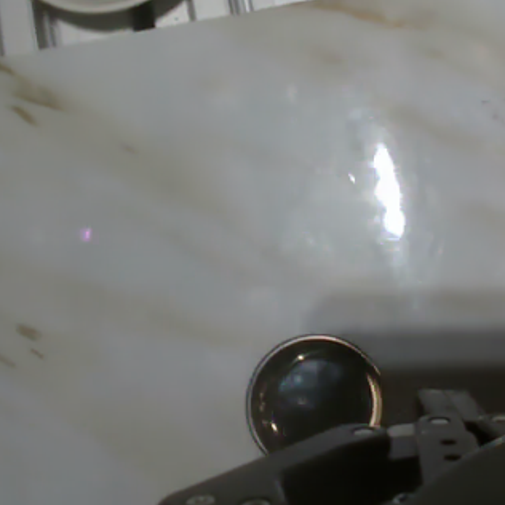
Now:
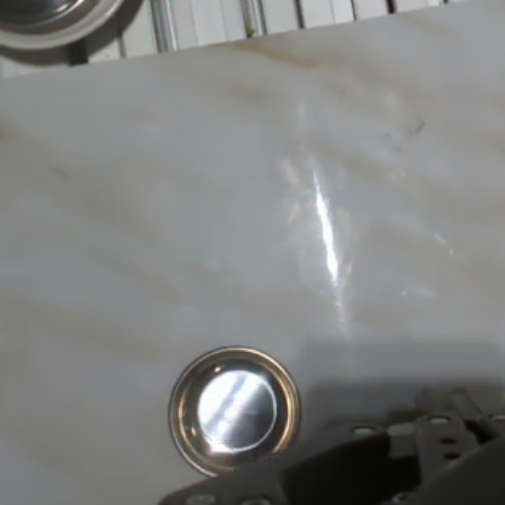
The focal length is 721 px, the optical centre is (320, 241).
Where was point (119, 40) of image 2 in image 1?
[188, 2]
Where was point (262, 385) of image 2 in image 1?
[346, 372]
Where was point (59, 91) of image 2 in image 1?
[124, 58]
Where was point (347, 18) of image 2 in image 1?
out of view
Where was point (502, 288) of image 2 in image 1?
out of view
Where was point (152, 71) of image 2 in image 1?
[224, 34]
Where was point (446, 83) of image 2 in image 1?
out of view
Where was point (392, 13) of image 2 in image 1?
out of view
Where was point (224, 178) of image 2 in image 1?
[302, 151]
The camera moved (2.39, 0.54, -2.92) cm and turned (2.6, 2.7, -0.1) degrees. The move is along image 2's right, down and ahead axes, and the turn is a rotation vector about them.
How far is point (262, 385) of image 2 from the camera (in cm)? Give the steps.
Same point in image 1: (346, 372)
Lens distortion: small
Corrected for the turn = (346, 372) rotated by (-2.6, -2.7, 0.1) degrees = (312, 406)
Disparity in x = 312 - 262 = 50 px
Pixels from centre = 312 - 320 = -8 px
Depth = (focal length * move right - pixels from centre * move ahead) / disparity = (721 * 2.39 - (-8) * (-2.92)) / 50 = (1723.19 - 23.36) / 50 = 1699.83 / 50 = 34.0 cm
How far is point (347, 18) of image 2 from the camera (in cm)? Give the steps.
Same point in image 1: out of view, so can't triangulate
Depth by eye ~ 36.5 cm
